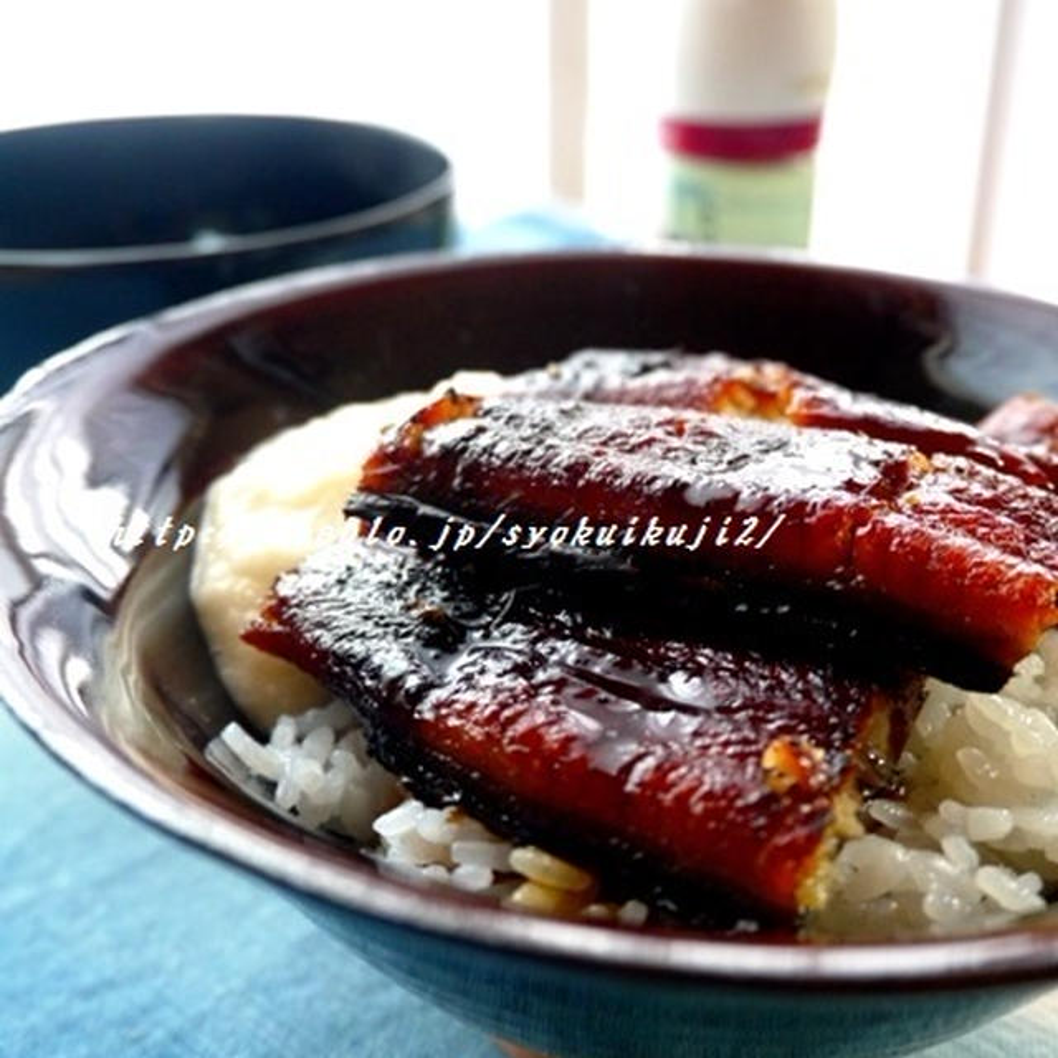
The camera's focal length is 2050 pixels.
depth reading for the grilled eel fillet at pixel x=597, y=724: 29.7 centimeters
the bottle label at pixel x=741, y=200 to the grilled eel fillet at pixel x=597, y=724 straight line: 27.0 centimeters
the bottle label at pixel x=741, y=200 vs pixel x=624, y=812 depth delta: 24.9 centimeters
pixel x=111, y=633 observed depth: 33.7 centimeters
